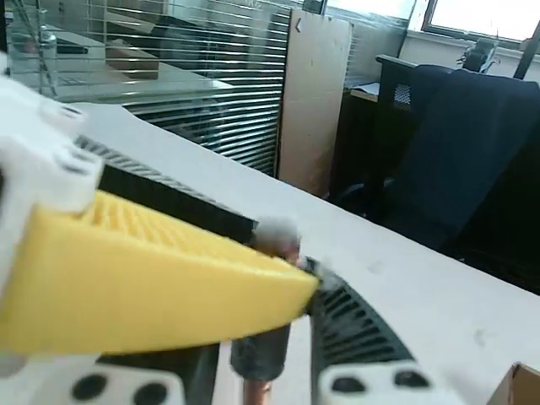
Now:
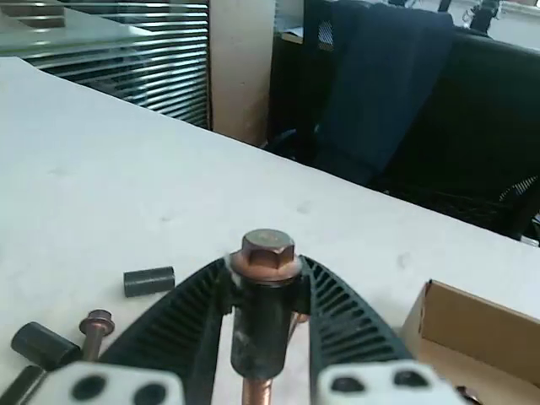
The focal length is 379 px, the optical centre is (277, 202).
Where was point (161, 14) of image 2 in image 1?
[241, 70]
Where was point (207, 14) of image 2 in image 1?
[283, 71]
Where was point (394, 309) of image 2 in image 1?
[473, 390]
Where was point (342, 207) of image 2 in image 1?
[413, 271]
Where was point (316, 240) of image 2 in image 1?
[386, 303]
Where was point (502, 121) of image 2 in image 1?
out of view
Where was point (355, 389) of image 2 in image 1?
on the gripper
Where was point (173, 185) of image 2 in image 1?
hidden
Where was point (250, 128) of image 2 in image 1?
[313, 179]
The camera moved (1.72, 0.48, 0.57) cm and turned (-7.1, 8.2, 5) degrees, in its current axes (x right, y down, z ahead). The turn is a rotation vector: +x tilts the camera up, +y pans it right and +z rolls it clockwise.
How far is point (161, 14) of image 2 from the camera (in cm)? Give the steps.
In image 1: (241, 70)
Lens distortion: small
Without the rotation = (241, 70) rotated by (7.1, -8.2, -5) degrees = (167, 17)
Shift in x = 167 - 161 = 6 px, too small to triangulate
Depth by eye ≈ 124.6 cm
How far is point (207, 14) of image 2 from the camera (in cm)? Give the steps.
In image 1: (283, 71)
Lens distortion: small
Without the rotation = (283, 71) rotated by (7.1, -8.2, -5) degrees = (213, 16)
Shift in x = 213 - 207 = 6 px, too small to triangulate
Depth by eye ≈ 135.9 cm
